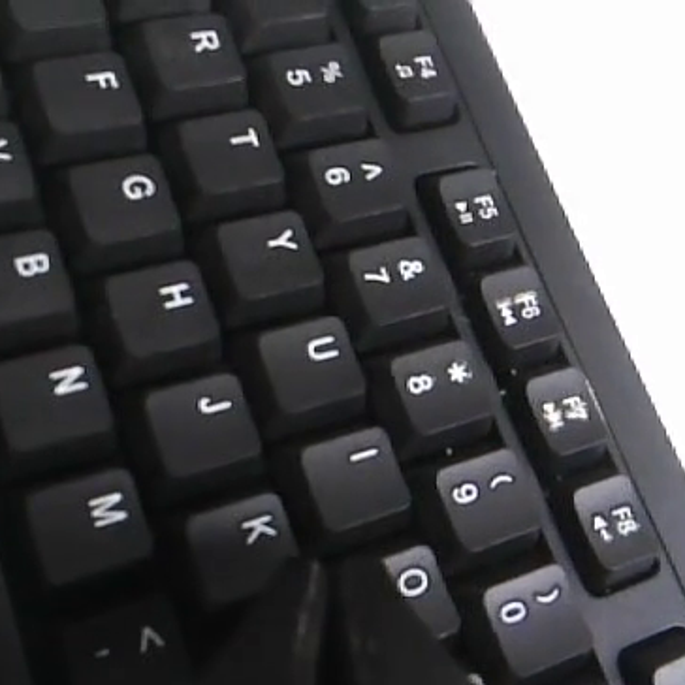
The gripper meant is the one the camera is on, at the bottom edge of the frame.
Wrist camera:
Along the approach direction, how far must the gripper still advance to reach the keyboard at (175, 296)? Still 3.6 centimetres.
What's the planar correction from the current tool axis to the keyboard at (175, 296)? The offset is 2.3 centimetres to the left and 4.1 centimetres up.
